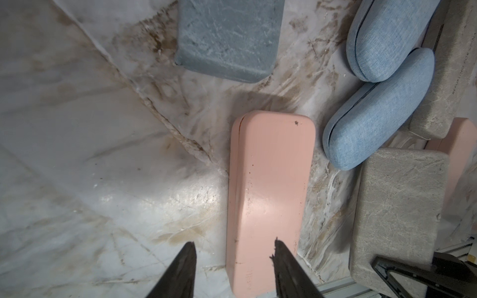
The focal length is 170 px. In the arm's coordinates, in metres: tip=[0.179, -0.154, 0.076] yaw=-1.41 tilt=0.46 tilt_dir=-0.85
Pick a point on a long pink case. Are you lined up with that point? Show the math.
Long pink case: pixel (268, 193)
Going straight down, the gripper lands at: (209, 197)
Offset right in the picture ≈ 0.042 m
Offset up in the picture ≈ 0.010 m
Picture right, in the arm's axes = (cos(yaw), sin(yaw)) = (cos(-1.41), sin(-1.41)) = (0.160, -0.987)
Picture up, in the arm's axes = (-sin(yaw), cos(yaw)) = (0.987, 0.160)
Move = offset right × picture right + offset up × picture up = 0.042 × (0.160, -0.987) + 0.010 × (0.987, 0.160) = (0.017, -0.040) m
Target = tip + move = (0.179, -0.154) + (0.017, -0.040) = (0.196, -0.194) m
Length of the move = √(0.017² + (-0.040)²) = 0.043 m
Lined up (within 0.02 m)? 0.043 ≥ 0.02, so no
